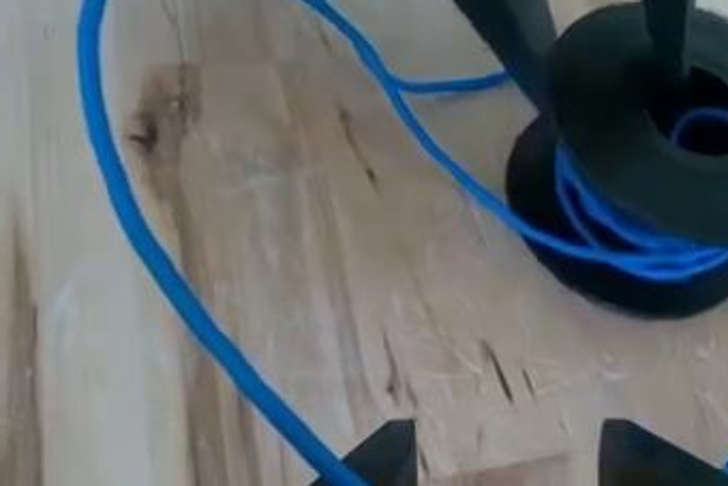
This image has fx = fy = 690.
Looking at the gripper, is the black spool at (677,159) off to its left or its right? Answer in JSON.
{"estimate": "right"}

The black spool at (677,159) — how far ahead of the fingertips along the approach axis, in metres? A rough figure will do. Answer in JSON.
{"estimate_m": 0.04}

